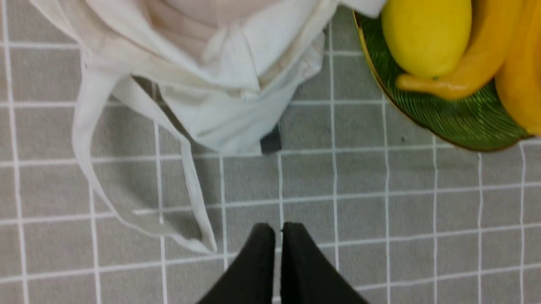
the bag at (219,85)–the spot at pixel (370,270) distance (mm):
207
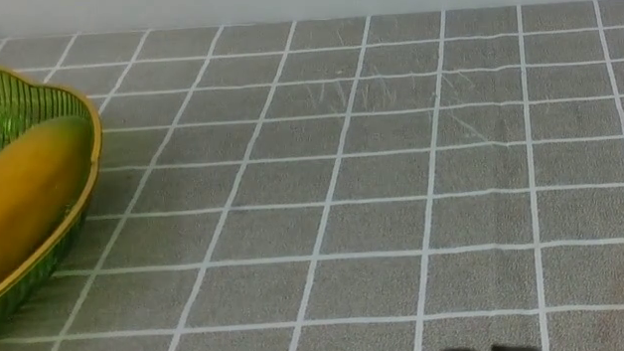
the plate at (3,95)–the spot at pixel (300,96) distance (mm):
148
